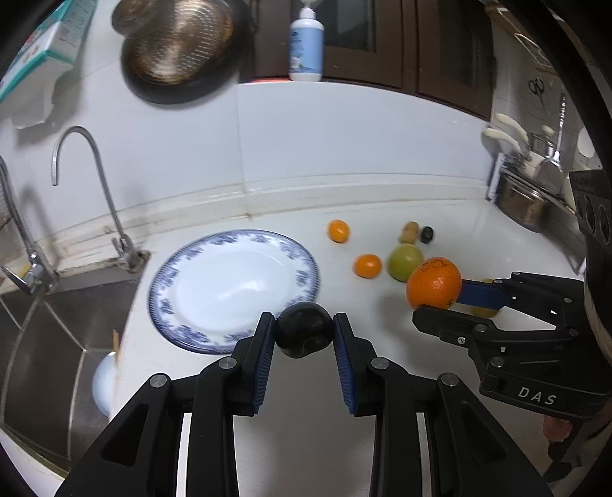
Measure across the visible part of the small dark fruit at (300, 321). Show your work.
True size ≈ 2.6 cm
Opposite edges: (293, 304), (313, 352)
Size in the image = √((313 − 293)² + (352 − 304)²) = 52 px
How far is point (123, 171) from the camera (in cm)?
31.5
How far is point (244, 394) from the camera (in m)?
0.07
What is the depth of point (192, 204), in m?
0.39
